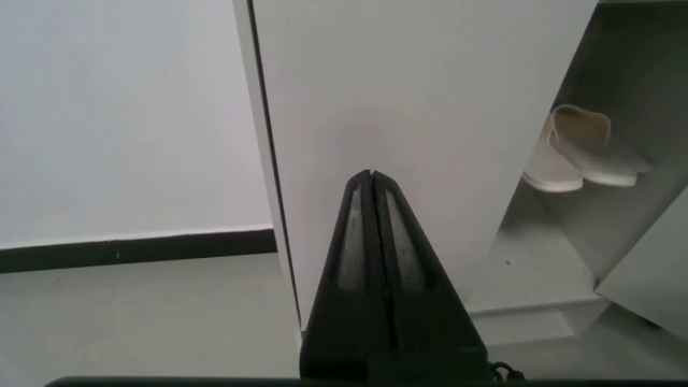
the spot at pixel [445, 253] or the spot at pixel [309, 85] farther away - The spot at pixel [445, 253]
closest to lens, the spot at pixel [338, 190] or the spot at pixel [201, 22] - The spot at pixel [338, 190]
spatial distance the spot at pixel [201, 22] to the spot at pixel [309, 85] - 31.3cm
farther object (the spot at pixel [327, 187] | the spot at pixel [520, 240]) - The spot at pixel [520, 240]
